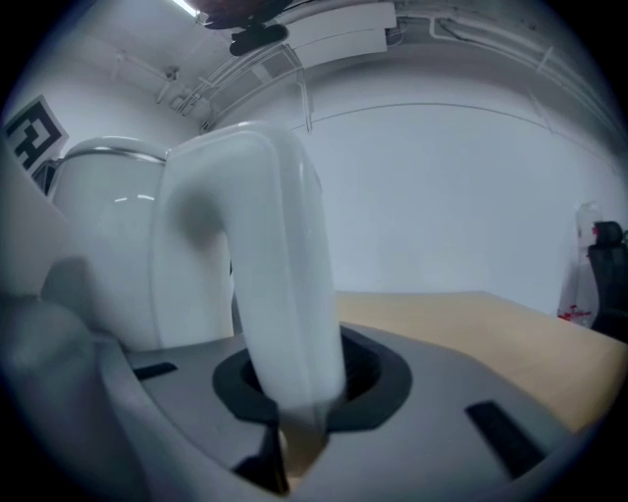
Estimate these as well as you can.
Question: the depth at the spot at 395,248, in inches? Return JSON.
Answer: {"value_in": 29.6}

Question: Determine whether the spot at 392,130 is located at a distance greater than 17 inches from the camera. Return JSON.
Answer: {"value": true}

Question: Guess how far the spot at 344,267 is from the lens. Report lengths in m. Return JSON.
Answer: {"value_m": 0.856}

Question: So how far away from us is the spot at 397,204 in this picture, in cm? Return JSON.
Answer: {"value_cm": 75.2}

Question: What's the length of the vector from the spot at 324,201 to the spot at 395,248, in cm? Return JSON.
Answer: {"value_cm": 51.7}

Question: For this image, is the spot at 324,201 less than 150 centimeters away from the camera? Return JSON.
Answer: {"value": true}

